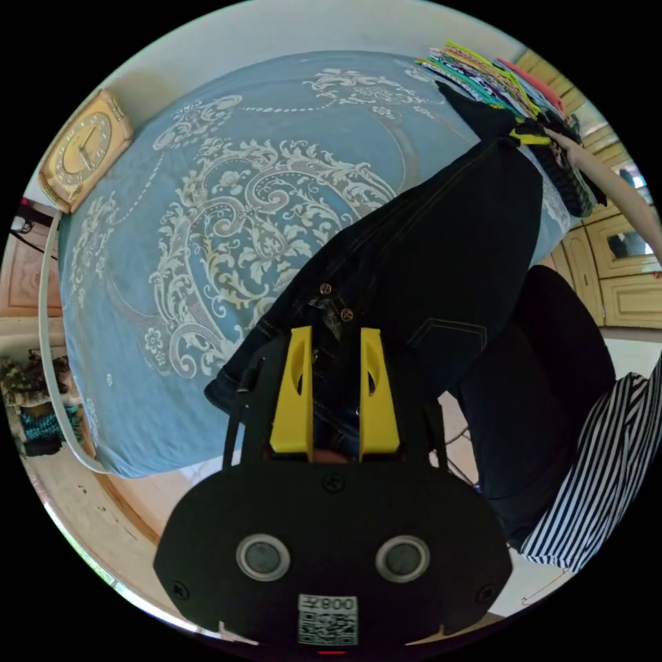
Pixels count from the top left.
Is the blue patterned cover at (206, 206) at less than 0.077 m from the camera? Write 1 for yes and 0 for no.
=> 0
Find the distance between the spot at pixel (323, 295) and the camera. Answer in metres.
=> 0.181 m
The spot at pixel (272, 301) vs the spot at pixel (261, 337): is the first one farther from the camera? Write 1 for yes and 0 for no.
=> 1
If I drew a straight line from the blue patterned cover at (206, 206) to the spot at pixel (248, 252), how long would it be? Answer in metres.
=> 0.105 m
Is the spot at pixel (248, 252) less than 0.5 m from the camera? Write 1 for yes and 0 for no.
=> 1
How far away does the spot at pixel (223, 214) sit from the point where this was shot? Answer in metres.
=> 0.190 m
